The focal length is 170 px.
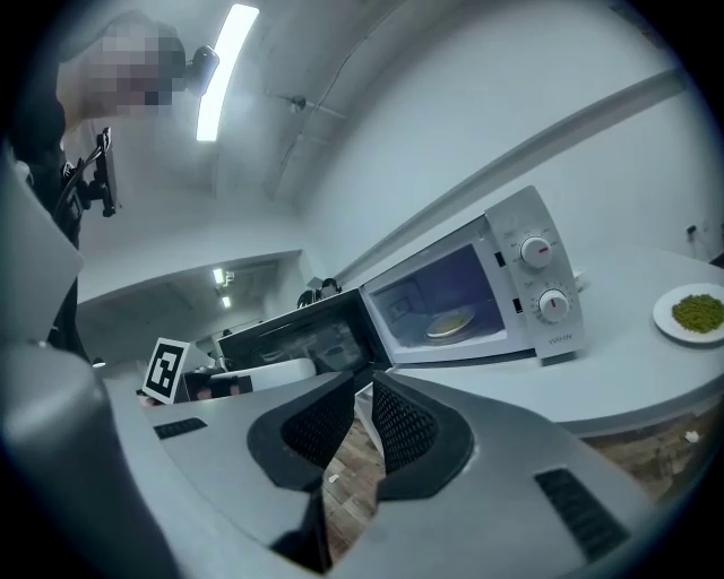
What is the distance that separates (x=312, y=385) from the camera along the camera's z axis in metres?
0.085

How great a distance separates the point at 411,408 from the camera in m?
0.069

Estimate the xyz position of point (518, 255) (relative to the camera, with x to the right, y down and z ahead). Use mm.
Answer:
(211, -48, 183)

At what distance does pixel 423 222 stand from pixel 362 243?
28.90 inches

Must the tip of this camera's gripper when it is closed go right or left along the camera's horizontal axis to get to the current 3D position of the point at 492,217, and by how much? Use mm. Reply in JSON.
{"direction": "right", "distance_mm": 188}

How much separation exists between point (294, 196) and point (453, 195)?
2472mm

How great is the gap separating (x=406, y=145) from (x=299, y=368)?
1.794m

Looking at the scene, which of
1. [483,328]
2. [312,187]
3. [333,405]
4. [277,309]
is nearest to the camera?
[333,405]

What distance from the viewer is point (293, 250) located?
2.443m

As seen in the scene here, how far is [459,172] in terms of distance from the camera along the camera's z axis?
41.08 inches

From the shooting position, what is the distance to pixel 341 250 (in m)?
2.207

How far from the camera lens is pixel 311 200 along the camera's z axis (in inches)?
92.43

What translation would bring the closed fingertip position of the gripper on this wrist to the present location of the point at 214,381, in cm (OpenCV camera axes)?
(-13.3, 3.3, 1.4)

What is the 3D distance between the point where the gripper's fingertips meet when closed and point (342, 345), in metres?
0.309

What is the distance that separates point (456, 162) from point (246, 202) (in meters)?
2.704

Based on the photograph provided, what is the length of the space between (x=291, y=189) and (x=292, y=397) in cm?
308.2

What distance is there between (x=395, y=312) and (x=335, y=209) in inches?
76.81

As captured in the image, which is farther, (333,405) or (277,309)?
(277,309)

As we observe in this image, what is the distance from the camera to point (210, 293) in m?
3.544

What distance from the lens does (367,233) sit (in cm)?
183.9

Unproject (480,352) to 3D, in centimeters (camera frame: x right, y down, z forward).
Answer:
(22.3, 11.8, 27.9)

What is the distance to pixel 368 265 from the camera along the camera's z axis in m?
2.077

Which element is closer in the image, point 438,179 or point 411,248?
point 438,179

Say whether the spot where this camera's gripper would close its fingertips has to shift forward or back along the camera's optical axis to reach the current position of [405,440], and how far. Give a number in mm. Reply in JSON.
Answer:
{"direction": "back", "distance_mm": 37}

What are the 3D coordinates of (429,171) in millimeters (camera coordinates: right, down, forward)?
(546, -980, 1192)

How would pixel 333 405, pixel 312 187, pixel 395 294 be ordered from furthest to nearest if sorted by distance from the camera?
1. pixel 312 187
2. pixel 395 294
3. pixel 333 405

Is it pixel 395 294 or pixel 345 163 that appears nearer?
pixel 395 294
